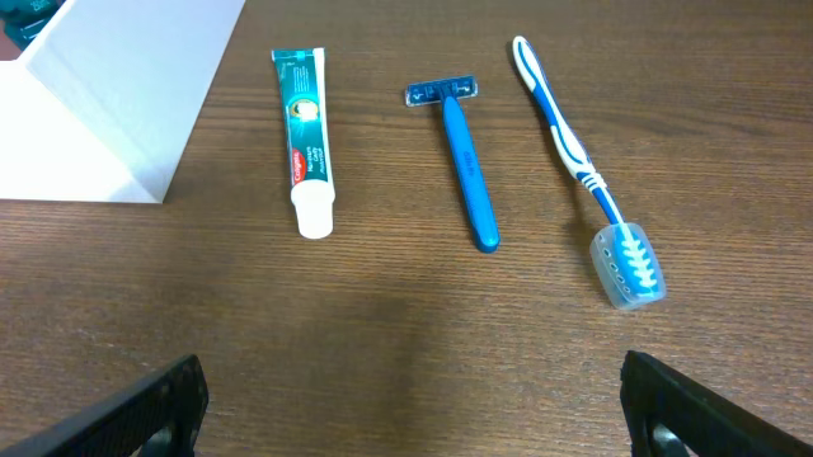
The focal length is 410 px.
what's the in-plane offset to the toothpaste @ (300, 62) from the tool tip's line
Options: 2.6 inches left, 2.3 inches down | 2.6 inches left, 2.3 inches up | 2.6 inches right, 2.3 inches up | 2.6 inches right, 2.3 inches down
2.6 inches left, 2.3 inches up
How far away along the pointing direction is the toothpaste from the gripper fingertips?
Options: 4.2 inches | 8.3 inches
8.3 inches
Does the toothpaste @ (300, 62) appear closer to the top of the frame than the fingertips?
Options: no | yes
yes
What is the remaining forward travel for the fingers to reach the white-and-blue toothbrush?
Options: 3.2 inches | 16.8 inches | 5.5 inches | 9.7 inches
3.2 inches
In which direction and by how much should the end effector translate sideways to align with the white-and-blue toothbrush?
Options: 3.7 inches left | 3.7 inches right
3.7 inches right
